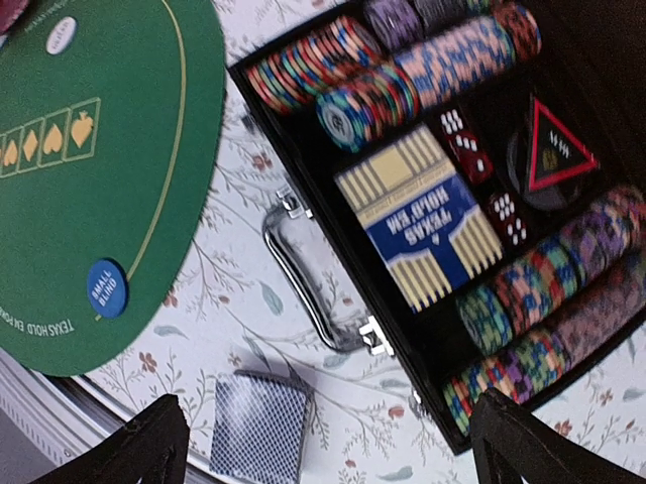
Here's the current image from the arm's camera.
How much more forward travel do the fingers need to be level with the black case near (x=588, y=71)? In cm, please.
About 12.9 centimetres along the axis.

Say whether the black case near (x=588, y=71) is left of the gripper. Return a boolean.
False

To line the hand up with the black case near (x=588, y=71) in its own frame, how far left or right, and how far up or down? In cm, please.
The gripper should go 17.3 centimetres right and 11.9 centimetres up.

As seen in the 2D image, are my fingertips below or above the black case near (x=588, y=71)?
In the 2D image, the fingertips are below the black case near (x=588, y=71).

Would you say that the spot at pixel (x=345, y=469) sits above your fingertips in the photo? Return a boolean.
False.

